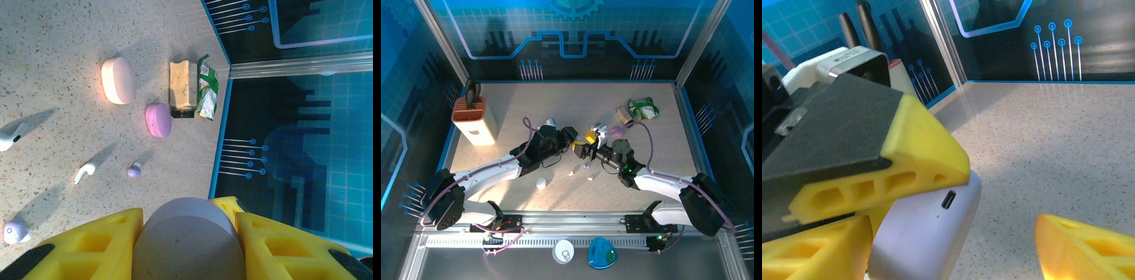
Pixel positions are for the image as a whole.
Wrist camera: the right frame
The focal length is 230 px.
Depth estimate for the small charging port seen at (949,199), please. I need it in mm.
Answer: 82 millimeters
Need depth of the surface at (866,238) from the camera. I need it in mm.
Answer: 88 millimeters
Tell me the distance from the viewpoint to the surface at (944,174). I need it in mm.
Answer: 81 millimeters
Which is closer to the camera if you compare the surface at (1065,151) and the surface at (976,105)?
Answer: the surface at (1065,151)
